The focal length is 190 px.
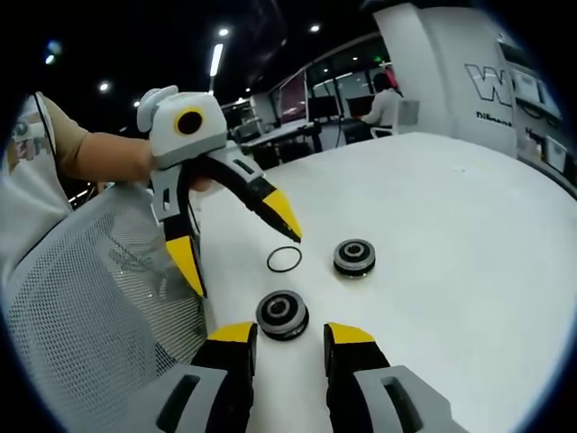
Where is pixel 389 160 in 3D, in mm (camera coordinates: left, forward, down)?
(-264, 443, -185)

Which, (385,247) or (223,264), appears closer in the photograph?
(385,247)

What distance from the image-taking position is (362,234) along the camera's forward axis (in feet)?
0.748

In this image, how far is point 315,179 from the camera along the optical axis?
42.1 centimetres

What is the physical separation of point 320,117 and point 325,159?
2.031 m

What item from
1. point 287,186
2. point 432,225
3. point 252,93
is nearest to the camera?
point 432,225

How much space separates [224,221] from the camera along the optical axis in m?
0.356

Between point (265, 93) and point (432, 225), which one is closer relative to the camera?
point (432, 225)

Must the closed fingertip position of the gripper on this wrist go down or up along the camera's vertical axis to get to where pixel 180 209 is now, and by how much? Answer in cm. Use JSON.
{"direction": "up", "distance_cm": 7.8}

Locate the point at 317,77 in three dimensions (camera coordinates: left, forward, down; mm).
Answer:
(-565, 3065, -3195)

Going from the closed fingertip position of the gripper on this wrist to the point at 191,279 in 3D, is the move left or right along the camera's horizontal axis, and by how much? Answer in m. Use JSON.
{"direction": "left", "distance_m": 0.076}

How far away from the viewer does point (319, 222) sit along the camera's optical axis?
0.273 metres

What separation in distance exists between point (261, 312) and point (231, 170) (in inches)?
5.13

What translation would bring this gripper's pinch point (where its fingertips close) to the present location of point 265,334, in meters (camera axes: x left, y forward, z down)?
(0.025, 0.014, 0.025)

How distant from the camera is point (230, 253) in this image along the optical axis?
0.854 ft

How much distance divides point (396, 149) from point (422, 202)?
0.373 metres

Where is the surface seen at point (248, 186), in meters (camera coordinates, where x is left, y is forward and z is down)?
(0.038, 0.164, -0.038)

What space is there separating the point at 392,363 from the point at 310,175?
0.421m

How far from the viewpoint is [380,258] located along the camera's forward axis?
188 millimetres

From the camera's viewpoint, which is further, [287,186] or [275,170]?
[275,170]

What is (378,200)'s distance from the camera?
11.17 inches

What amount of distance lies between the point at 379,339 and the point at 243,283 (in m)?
0.152

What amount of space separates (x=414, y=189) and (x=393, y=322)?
257 millimetres

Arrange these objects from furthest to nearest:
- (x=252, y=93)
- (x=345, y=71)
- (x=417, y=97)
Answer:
(x=252, y=93)
(x=345, y=71)
(x=417, y=97)

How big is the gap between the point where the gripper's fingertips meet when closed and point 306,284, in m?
0.062

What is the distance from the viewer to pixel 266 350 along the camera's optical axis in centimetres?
13.4

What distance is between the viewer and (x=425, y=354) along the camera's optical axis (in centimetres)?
9.2
